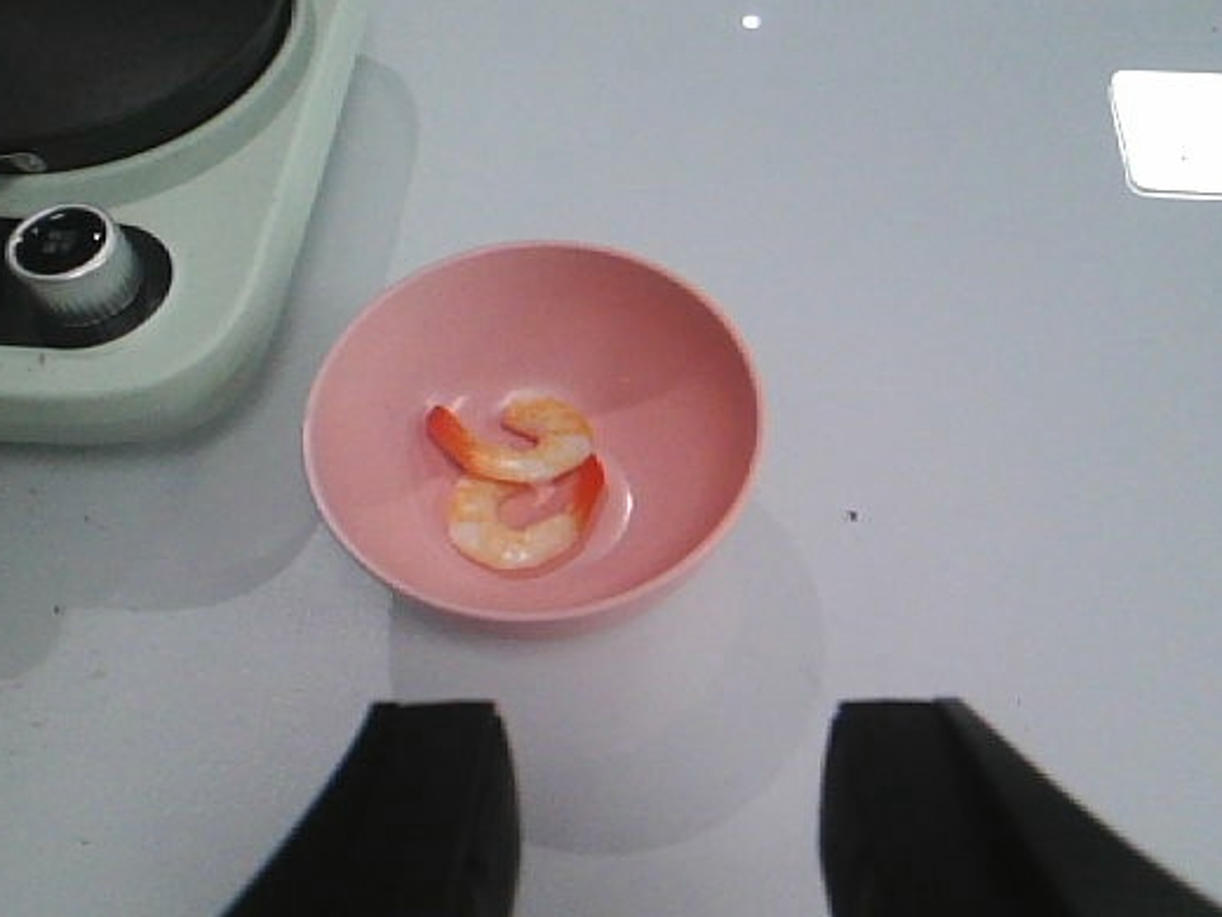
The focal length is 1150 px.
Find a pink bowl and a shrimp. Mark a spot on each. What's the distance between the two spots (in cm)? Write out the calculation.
Pink bowl: pixel (583, 325), depth ≈ 38.4 cm
Shrimp: pixel (494, 544), depth ≈ 36.8 cm
Difference in the image plane ≈ 7.7 cm
Depth difference = 38.4 − 36.8 = 1.6 cm
Distance = √(difference in the image plane² + depth difference²) = √(7.7² + 1.6²) = 7.9 cm
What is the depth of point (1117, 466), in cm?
40.0
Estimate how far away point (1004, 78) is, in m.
0.509
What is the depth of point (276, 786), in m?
0.340
